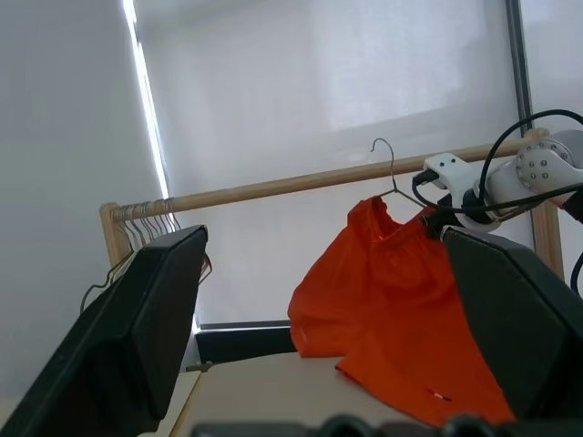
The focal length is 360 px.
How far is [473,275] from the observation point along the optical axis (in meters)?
0.09

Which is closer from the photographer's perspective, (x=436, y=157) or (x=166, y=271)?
(x=166, y=271)

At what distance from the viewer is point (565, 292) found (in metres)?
0.07

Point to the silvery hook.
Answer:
(393, 160)

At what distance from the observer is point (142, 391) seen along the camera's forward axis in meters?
0.07

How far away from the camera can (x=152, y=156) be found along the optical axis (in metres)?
1.38

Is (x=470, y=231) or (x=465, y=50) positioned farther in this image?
(x=465, y=50)

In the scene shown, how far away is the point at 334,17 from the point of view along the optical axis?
120.2 centimetres

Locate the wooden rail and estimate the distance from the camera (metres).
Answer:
(311,184), 0.631 metres

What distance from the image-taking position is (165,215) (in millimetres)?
680

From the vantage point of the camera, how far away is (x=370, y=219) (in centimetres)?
61.5

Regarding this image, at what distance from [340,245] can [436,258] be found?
17.5 cm

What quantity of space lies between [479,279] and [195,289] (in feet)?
0.24

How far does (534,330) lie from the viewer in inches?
2.67

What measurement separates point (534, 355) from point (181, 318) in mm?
74

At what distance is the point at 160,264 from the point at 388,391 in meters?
0.49

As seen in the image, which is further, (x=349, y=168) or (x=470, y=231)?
(x=349, y=168)

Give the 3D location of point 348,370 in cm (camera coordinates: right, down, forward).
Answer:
(8.8, 23.1, 53.5)

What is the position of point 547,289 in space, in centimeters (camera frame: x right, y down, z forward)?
(4.9, 1.4, 6.7)
